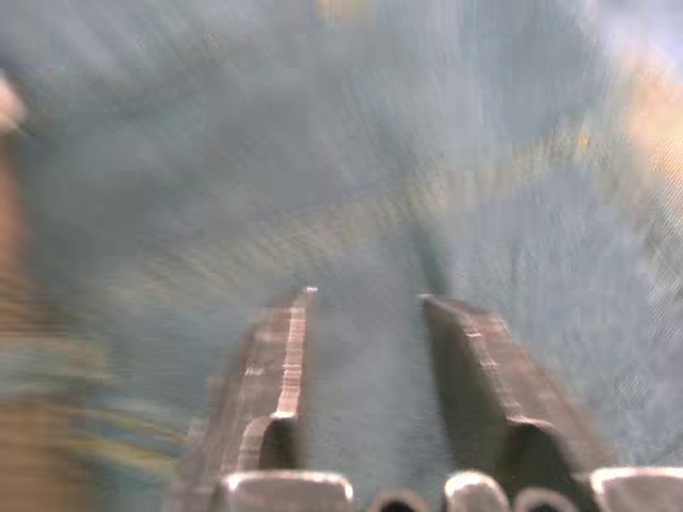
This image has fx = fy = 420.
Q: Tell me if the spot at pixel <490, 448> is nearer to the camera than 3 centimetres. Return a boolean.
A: false
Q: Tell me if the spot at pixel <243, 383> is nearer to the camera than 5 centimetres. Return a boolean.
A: false
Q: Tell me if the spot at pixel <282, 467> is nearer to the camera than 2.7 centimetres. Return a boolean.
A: false
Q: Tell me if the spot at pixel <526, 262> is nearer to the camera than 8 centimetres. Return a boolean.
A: false
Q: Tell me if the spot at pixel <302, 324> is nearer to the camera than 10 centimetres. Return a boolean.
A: true
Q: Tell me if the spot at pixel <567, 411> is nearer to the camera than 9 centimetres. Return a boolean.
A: true
